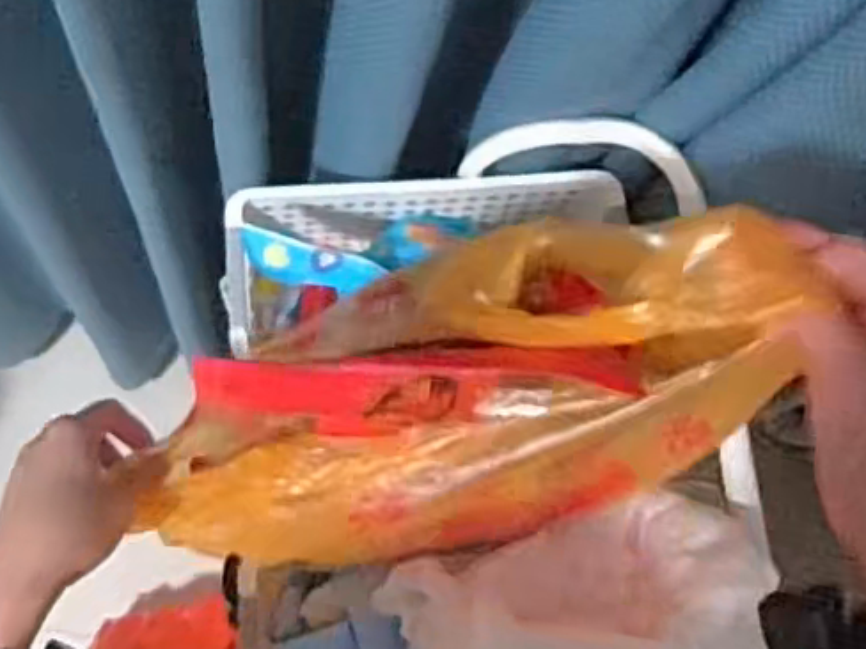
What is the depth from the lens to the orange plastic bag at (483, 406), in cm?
50.4
